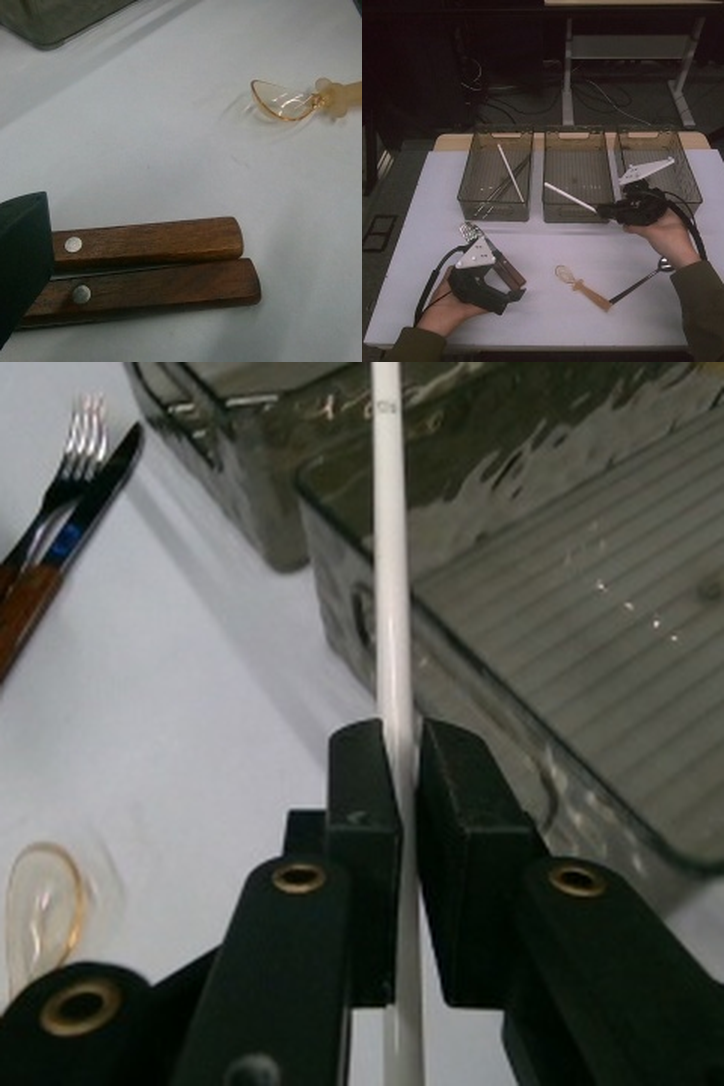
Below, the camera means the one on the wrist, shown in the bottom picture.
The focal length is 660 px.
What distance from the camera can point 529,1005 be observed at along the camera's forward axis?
67 mm

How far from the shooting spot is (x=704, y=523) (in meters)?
0.270

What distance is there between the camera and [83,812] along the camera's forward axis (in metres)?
0.224

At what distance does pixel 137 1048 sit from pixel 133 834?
0.178 metres

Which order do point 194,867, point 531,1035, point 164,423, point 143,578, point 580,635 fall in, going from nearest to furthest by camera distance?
point 531,1035, point 194,867, point 580,635, point 143,578, point 164,423

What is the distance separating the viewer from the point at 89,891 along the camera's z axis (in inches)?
8.21

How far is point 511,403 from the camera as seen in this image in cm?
22.5

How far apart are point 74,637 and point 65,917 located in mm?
118

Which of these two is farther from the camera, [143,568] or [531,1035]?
[143,568]

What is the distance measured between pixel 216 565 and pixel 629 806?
0.680 feet

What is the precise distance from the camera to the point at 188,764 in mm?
230

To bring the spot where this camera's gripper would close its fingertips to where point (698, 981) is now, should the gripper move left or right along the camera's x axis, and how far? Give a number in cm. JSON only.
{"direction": "right", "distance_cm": 2.3}

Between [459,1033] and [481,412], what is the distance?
19.3 centimetres

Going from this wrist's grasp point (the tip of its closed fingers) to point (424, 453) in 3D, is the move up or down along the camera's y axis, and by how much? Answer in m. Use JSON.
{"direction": "up", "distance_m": 0.095}

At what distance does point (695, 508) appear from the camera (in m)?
0.275

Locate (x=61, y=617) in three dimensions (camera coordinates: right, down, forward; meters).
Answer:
(-0.127, -0.045, 0.272)

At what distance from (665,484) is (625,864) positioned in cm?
20.5

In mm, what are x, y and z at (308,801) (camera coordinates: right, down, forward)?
(-18, 26, 219)

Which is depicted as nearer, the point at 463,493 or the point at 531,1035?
the point at 531,1035

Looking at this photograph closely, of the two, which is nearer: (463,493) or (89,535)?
(463,493)

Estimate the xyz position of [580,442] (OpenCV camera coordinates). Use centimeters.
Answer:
(8.7, -11.3, 26.6)

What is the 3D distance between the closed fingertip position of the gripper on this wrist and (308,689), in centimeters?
13.4

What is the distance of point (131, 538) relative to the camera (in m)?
0.294

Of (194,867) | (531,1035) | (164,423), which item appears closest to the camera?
(531,1035)

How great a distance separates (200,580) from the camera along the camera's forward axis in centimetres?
27.6

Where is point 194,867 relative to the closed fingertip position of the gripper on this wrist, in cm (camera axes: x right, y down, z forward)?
(-5.8, 4.0, 9.8)

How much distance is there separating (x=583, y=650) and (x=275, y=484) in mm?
127
